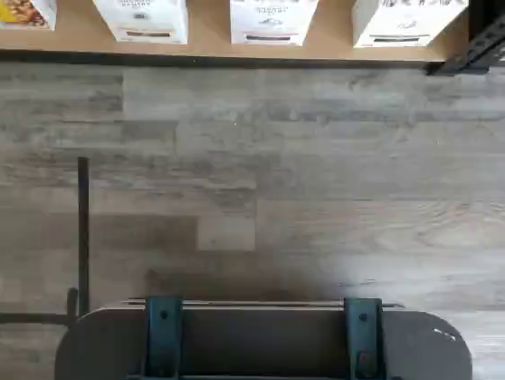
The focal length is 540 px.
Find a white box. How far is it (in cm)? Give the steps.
Location: (383, 23)
Edge pixels: (353, 23), (448, 23)
Size in the image = 448 - 353 = 95 px
Actual size ≈ 14.2 cm
Distance from the camera = focal length × actual size / size in the image = 540 × 14.2 / 95 = 80.7 cm
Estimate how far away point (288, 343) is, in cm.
65.9
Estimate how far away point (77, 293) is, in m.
0.994
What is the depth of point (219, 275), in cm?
98.6
